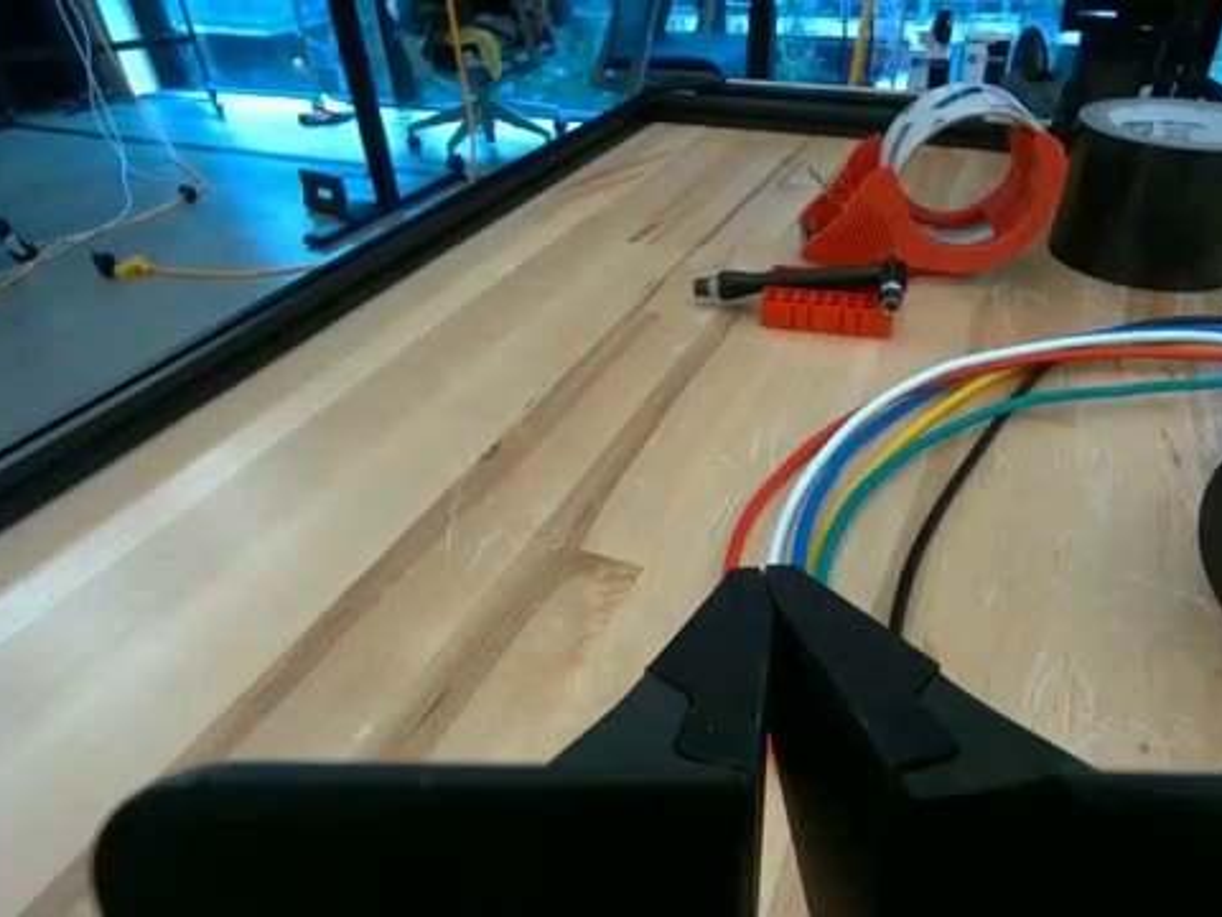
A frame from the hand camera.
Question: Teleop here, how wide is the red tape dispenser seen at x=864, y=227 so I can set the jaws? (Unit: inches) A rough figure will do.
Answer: 5 inches

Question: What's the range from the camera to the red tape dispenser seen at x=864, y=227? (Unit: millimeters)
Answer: 439 millimeters

